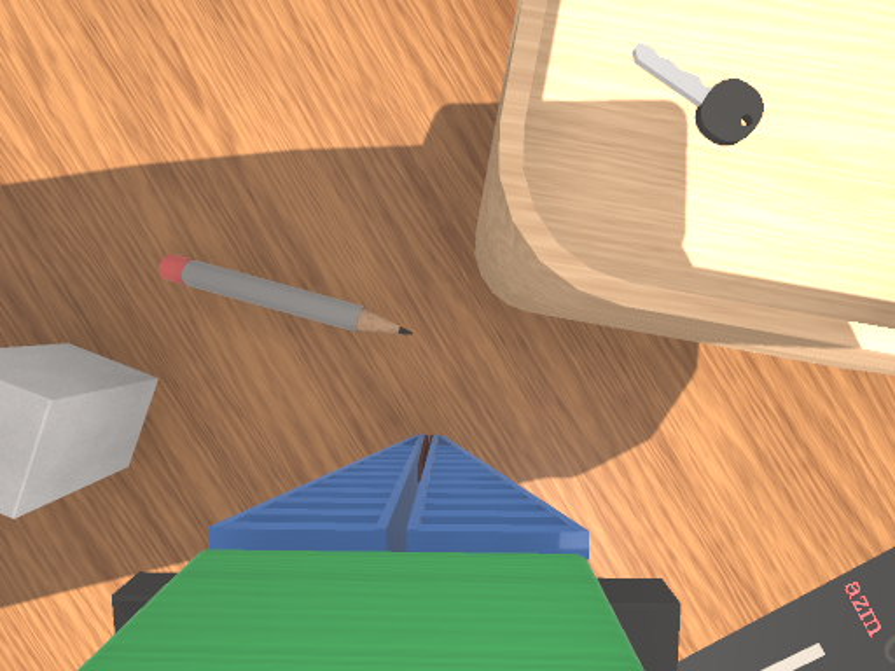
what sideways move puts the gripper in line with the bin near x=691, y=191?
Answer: Right 0.095 m
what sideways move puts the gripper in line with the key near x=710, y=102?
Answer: Right 0.098 m
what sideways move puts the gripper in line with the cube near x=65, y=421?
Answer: Left 0.110 m
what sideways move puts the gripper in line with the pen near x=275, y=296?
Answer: Left 0.055 m
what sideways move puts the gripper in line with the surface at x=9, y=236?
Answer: Left 0.164 m
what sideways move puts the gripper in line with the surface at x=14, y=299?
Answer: Left 0.164 m
